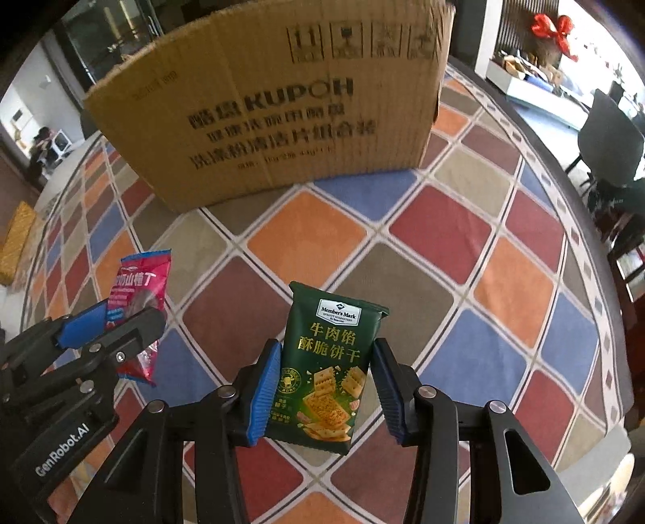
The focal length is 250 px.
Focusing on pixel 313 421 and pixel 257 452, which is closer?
pixel 313 421

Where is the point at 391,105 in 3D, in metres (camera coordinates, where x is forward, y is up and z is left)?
(0.128, 0.111, -0.042)

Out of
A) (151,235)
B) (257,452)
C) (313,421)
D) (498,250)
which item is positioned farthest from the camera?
(151,235)

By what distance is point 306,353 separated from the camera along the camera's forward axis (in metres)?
0.110

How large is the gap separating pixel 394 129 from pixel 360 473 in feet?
0.738

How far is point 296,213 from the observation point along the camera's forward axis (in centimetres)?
18.8

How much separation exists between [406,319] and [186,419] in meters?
0.131

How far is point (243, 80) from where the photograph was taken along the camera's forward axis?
10.0cm

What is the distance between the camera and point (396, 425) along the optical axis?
0.225 feet

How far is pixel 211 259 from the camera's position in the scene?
0.181 metres

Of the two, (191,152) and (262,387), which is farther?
(191,152)

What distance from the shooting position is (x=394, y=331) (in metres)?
0.147

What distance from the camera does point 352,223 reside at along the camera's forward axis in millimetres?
179

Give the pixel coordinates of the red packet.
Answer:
(137, 290)

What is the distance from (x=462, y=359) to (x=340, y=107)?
177mm

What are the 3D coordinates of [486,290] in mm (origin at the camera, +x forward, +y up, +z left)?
(150, -9, -114)

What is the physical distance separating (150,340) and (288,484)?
4.59 inches

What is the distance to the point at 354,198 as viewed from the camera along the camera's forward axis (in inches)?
7.39
